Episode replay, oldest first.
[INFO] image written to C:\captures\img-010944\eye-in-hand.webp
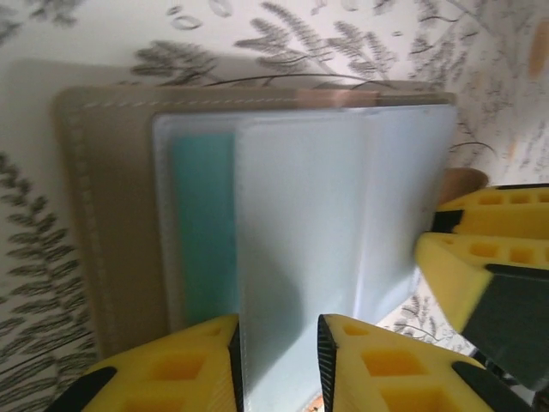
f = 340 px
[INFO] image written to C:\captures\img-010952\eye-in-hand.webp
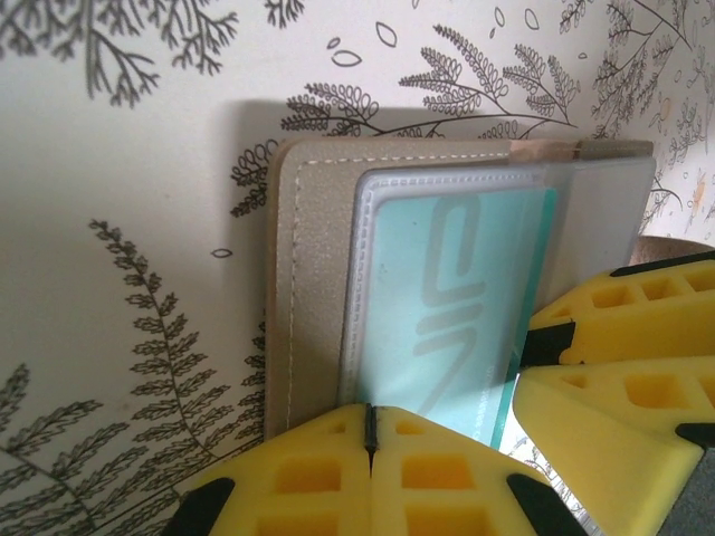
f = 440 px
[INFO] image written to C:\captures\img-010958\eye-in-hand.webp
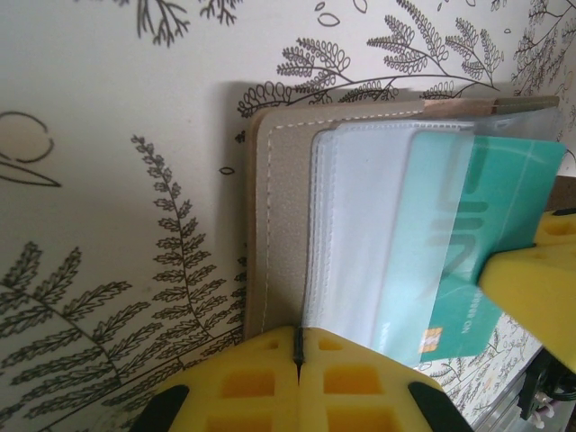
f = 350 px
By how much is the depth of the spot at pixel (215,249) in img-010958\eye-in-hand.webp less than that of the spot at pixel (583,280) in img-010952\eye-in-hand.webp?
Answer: 67 mm
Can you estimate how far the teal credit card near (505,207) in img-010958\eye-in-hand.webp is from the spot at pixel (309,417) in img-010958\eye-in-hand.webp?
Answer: 98 mm
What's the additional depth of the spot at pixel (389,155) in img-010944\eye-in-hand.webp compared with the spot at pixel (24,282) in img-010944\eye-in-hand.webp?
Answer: 55 mm
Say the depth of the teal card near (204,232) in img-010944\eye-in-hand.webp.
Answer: 84 mm
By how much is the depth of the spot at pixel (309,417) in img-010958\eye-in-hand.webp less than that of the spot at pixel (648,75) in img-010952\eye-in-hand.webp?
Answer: 101 mm
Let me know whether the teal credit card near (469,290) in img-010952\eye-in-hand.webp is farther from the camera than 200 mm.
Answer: no
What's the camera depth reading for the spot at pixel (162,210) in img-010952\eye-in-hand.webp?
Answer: 62 mm
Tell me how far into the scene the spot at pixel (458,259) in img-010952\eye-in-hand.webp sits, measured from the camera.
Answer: 93 mm
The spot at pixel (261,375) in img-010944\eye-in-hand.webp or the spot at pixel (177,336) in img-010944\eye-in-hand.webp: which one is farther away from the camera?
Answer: the spot at pixel (261,375) in img-010944\eye-in-hand.webp
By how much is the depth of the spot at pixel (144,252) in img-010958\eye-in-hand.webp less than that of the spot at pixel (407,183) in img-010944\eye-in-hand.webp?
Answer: 71 mm
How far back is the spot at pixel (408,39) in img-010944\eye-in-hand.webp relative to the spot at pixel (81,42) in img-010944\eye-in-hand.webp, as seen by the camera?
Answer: 66 mm
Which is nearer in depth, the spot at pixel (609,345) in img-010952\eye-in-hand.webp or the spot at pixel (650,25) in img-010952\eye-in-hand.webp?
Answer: the spot at pixel (609,345) in img-010952\eye-in-hand.webp
